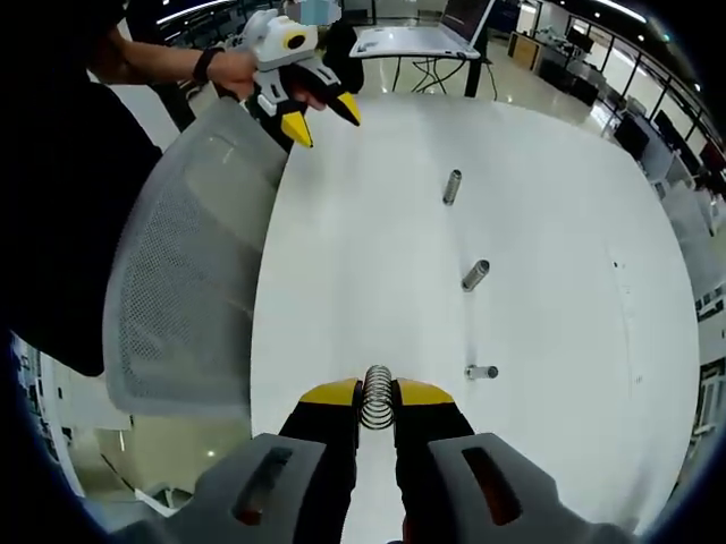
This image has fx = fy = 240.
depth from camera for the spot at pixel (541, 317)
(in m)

0.247 meters

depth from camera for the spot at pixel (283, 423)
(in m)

0.219 meters

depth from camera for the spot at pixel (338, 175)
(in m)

0.348 meters

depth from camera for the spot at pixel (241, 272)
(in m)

0.315 meters

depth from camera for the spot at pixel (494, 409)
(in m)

0.212 meters

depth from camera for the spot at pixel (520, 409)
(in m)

0.208 meters

